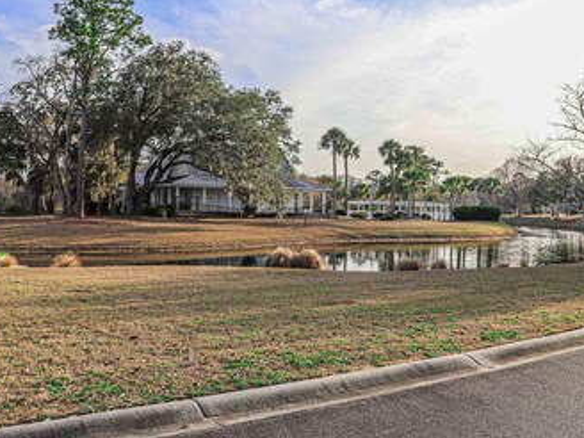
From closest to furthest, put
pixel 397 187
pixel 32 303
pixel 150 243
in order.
pixel 32 303 < pixel 150 243 < pixel 397 187

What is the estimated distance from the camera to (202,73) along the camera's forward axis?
36.6m

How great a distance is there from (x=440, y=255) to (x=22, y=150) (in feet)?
112

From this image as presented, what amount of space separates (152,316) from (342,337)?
2598 mm

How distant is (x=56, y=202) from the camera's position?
5439cm

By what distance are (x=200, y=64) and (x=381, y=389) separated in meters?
34.7

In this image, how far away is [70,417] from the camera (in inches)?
156

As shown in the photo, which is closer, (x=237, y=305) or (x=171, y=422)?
(x=171, y=422)

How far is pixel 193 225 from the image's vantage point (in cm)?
3325

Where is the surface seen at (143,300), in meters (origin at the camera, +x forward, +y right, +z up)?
(8.80, -2.27, -1.22)

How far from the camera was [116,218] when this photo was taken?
3546 cm

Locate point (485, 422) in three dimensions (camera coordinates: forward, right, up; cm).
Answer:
(424, 139, -146)

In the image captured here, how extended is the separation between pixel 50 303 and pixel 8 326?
5.33 feet

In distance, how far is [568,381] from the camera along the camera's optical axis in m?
5.24

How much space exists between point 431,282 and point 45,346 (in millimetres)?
7902

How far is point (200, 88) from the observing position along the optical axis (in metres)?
35.6

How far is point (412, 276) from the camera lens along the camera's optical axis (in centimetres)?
1288

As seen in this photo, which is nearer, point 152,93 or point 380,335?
point 380,335

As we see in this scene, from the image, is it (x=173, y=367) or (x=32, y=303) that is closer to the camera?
(x=173, y=367)

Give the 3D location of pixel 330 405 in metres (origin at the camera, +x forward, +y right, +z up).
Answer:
(4.57, 0.30, -1.44)

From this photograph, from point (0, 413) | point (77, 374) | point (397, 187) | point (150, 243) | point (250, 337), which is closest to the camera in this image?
point (0, 413)

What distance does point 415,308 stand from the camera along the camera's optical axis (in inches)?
331

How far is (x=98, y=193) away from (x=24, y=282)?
34.0 meters
